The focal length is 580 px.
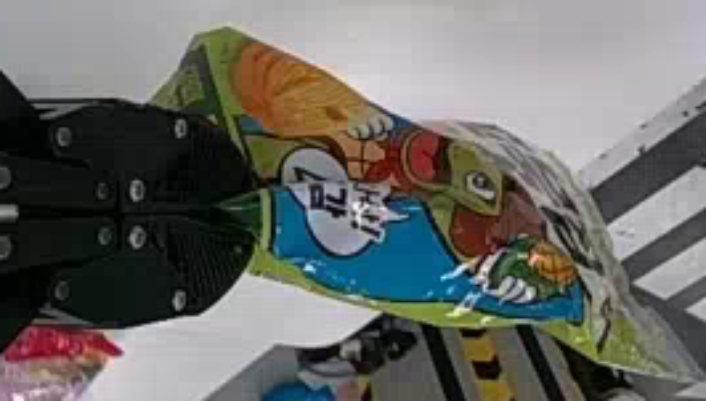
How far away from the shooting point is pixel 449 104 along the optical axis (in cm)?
40.8

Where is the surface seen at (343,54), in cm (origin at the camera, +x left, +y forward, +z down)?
(0.4, 35.4, -8.8)

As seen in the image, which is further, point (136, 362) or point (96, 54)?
point (136, 362)

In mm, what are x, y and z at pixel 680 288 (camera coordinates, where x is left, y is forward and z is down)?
(-1865, 3051, 500)

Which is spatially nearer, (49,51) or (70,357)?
(49,51)

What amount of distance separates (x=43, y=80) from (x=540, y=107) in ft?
1.059

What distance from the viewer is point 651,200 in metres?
2.158

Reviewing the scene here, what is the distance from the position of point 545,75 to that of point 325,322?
1.154ft

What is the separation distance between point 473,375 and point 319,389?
0.739 m

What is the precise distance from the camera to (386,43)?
354mm

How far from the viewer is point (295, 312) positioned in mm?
590

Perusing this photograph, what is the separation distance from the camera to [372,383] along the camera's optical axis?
2.664m

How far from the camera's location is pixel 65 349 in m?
0.552

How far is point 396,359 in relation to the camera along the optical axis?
2596mm

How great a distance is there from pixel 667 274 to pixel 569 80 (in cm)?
287.1

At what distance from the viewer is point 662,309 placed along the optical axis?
3.247 meters

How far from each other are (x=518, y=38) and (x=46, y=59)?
10.75 inches

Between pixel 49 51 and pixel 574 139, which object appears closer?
pixel 49 51

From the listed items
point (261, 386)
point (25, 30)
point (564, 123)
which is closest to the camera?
point (25, 30)

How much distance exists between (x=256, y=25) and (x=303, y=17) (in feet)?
0.086

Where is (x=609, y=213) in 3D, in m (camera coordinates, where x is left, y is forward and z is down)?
(-1.006, 2.150, 0.052)

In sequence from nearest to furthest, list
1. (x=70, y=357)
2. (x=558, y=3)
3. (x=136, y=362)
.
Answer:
(x=558, y=3)
(x=70, y=357)
(x=136, y=362)

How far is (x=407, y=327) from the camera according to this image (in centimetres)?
248.2
